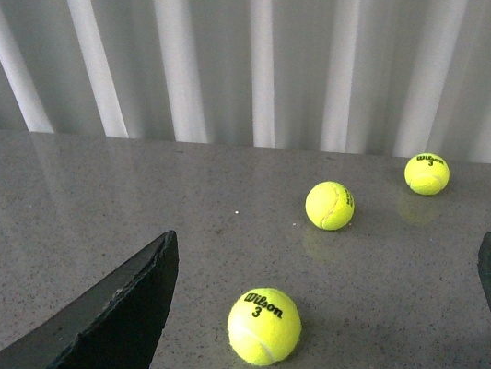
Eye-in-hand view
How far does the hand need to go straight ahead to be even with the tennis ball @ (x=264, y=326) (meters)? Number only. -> 0.132
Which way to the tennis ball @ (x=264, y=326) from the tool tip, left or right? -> left
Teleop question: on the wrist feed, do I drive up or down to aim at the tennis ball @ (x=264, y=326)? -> down
